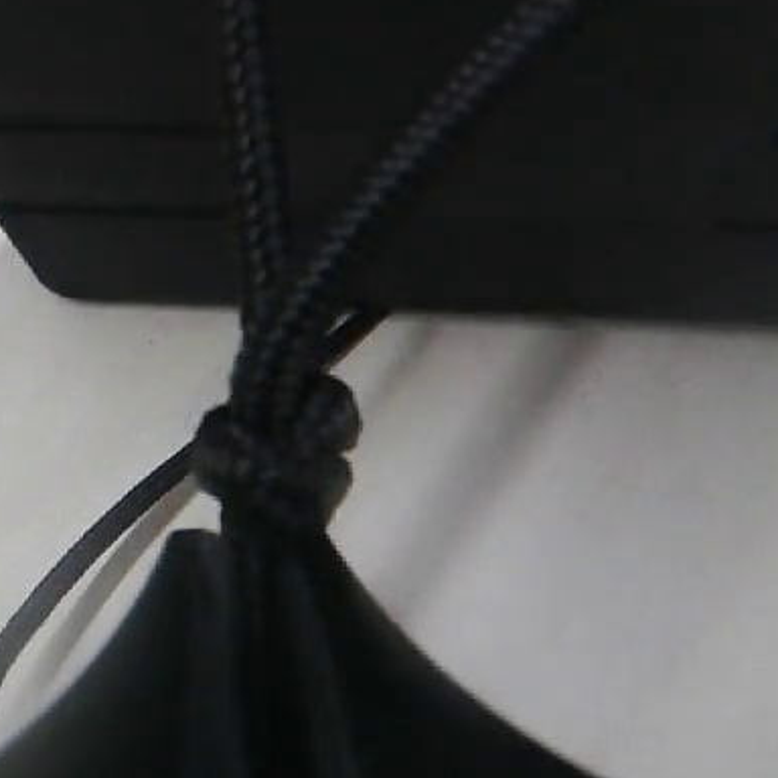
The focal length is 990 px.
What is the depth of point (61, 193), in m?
0.248
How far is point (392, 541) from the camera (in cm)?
28.2
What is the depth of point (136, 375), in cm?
31.1
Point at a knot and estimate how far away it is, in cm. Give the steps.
Position in the image: (292, 477)
Endpoints: (196, 430), (345, 458)
Span in pixels = √((345 - 196)² + (458 - 430)²) = 152 px
Real span ≈ 1.9 cm
Distance = focal length × real span / span in pixels = 990 × 1.9 / 152 = 12.4 cm
